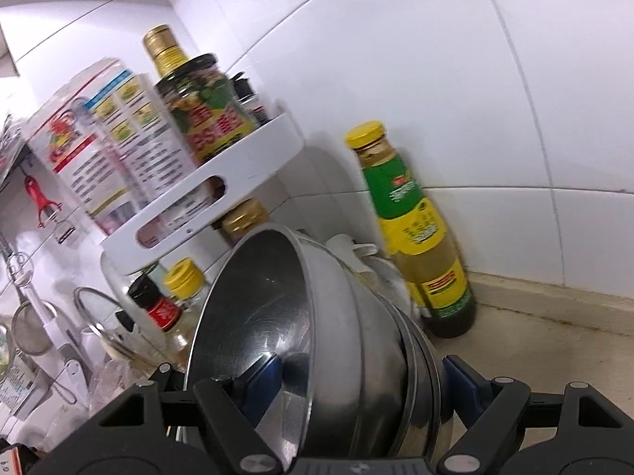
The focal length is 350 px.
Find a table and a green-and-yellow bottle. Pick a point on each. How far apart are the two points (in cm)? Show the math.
Table: pixel (589, 353), depth ≈ 30.6 cm
Green-and-yellow bottle: pixel (412, 227), depth ≈ 32.6 cm
Difference in the image plane ≈ 23.2 cm
Depth difference = 32.6 − 30.6 = 2.0 cm
Distance = √(difference in the image plane² + depth difference²) = √(23.2² + 2.0²) = 23.3 cm
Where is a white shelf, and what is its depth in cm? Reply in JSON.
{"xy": [245, 176], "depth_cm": 25.3}
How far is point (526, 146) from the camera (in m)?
0.260
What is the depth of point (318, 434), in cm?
8.0
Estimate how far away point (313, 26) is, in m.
0.293
